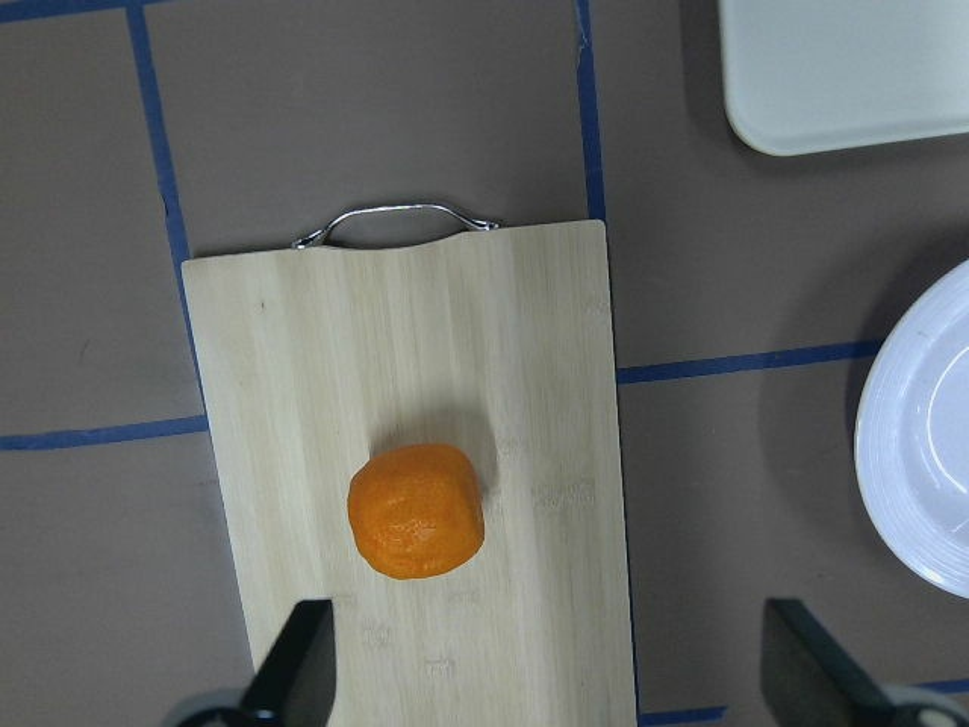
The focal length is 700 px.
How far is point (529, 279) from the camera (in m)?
0.404
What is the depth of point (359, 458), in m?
0.422
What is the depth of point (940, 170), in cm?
40.0
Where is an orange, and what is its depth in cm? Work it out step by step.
Pixel: (415, 496)
Endpoints: (350, 525), (481, 499)
Span in the image = sqrt((481 - 350)**2 + (525 - 499)**2) = 134 px
Physical span ~ 7.0 cm
Distance from the camera = focal length * physical span / span in the image = 700 * 7.0 / 134 = 36.6 cm
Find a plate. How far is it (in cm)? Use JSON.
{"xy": [913, 412], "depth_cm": 40.2}
